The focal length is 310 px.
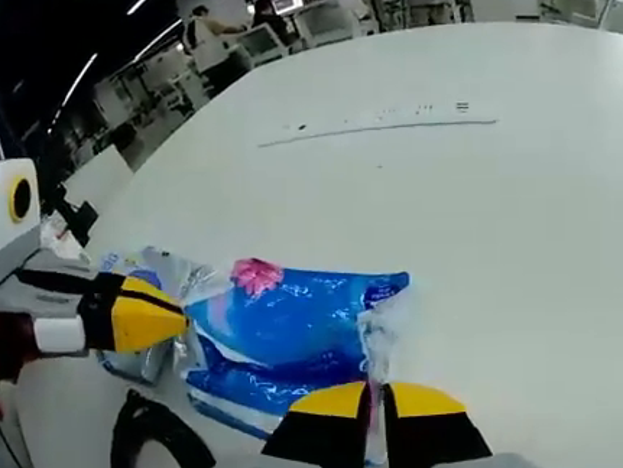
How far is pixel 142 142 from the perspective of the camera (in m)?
4.07

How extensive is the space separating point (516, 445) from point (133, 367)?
26.5cm

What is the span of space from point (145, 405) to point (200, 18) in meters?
3.42

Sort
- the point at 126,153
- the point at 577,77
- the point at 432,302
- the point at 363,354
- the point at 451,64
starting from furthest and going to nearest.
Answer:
the point at 126,153 > the point at 451,64 > the point at 577,77 > the point at 432,302 > the point at 363,354

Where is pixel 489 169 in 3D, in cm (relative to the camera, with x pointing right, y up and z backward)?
(13.8, 5.2, -20.7)

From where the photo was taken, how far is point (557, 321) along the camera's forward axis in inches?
4.53

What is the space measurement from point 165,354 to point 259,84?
688 millimetres

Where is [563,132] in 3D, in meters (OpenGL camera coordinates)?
(0.228, 0.099, -0.201)

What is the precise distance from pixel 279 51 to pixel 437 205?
9.536 feet

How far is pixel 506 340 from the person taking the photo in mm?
124

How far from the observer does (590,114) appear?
201mm

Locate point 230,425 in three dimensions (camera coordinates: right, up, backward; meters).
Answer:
(-0.053, -0.111, -0.151)

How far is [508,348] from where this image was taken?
12.0 centimetres

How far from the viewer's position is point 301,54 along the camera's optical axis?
844mm

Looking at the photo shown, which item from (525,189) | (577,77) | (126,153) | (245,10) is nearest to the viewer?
(525,189)

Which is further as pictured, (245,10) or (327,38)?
(245,10)

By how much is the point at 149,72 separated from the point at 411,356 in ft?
17.44

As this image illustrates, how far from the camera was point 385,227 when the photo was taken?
21.1cm

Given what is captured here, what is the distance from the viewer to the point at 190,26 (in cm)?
247.1

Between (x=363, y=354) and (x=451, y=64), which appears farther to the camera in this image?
(x=451, y=64)

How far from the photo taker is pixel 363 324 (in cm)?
12.6

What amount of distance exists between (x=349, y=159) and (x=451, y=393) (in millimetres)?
229

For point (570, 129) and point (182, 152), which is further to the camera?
point (182, 152)
